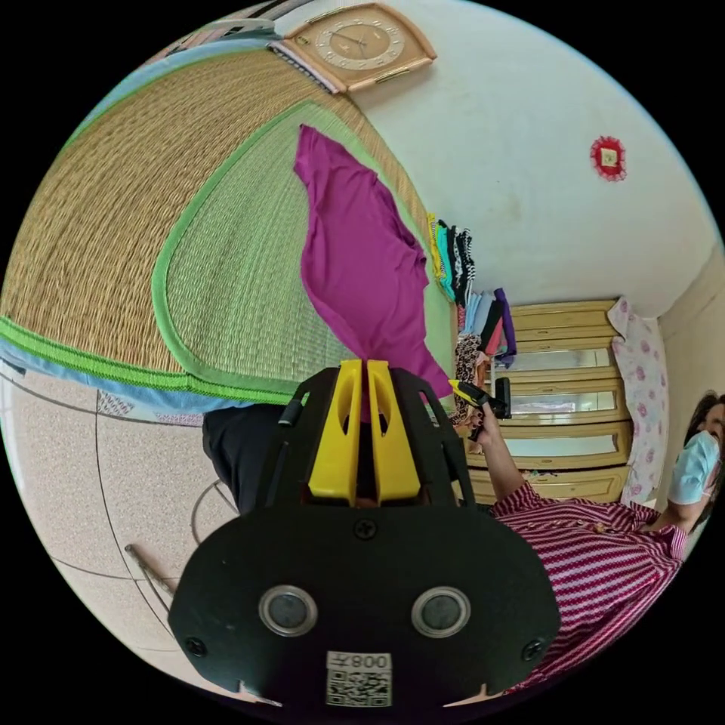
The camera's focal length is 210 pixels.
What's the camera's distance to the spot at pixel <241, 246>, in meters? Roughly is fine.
About 0.22 meters from the camera.

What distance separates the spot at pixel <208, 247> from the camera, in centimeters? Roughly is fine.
The depth is 18 centimeters.

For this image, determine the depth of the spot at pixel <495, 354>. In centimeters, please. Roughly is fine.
Maybe 150 centimeters.

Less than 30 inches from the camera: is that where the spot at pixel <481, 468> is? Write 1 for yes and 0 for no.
0

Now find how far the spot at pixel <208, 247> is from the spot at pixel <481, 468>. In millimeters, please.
Roughly 2141 millimeters.

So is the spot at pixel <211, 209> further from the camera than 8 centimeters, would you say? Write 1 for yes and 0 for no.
1

